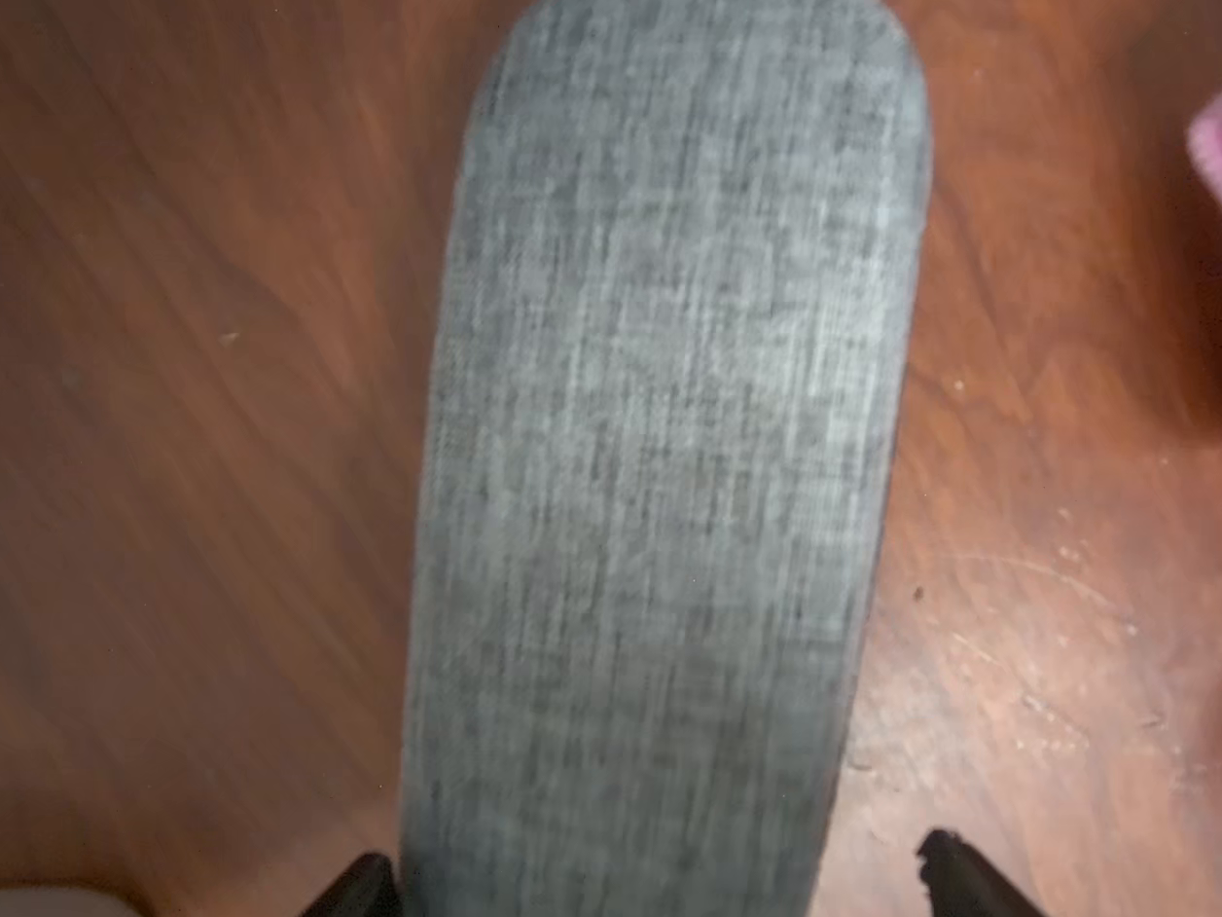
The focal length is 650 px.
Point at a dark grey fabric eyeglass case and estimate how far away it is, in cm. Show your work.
Pixel: (660, 404)
Endpoints: (422, 484), (877, 546)
Size in pixels = sqrt((877 - 422)**2 + (546 - 484)**2) = 459 px
True size ~ 5.6 cm
Depth = focal length * true size / size in pixels = 650 * 5.6 / 459 = 7.9 cm
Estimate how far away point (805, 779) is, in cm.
7.7
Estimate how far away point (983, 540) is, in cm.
11.8
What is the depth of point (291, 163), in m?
0.106
